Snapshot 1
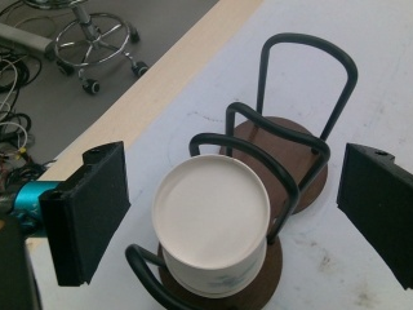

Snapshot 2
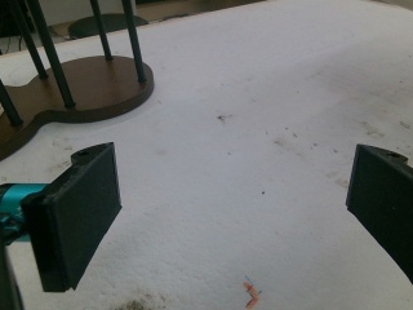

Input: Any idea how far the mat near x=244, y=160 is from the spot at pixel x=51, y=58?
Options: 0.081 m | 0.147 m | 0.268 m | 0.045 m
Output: 0.147 m
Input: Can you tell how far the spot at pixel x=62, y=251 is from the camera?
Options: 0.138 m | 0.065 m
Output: 0.065 m
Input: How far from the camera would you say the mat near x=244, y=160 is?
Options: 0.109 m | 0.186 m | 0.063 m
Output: 0.186 m
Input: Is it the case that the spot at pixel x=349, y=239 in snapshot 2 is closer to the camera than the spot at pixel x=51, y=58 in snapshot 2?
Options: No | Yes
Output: Yes
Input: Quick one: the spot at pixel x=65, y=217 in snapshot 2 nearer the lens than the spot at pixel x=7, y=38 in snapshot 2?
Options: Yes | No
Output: Yes
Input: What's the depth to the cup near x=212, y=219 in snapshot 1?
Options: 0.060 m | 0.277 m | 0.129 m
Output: 0.129 m
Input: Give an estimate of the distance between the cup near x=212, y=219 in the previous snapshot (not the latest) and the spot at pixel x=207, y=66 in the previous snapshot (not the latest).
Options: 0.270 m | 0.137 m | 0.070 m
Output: 0.270 m
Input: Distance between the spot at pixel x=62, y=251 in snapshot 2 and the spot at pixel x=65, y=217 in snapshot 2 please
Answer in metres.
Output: 0.008 m
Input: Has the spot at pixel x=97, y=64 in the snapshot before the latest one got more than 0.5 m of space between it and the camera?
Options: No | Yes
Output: Yes
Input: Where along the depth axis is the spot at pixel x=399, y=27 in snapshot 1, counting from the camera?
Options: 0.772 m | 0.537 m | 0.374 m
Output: 0.374 m
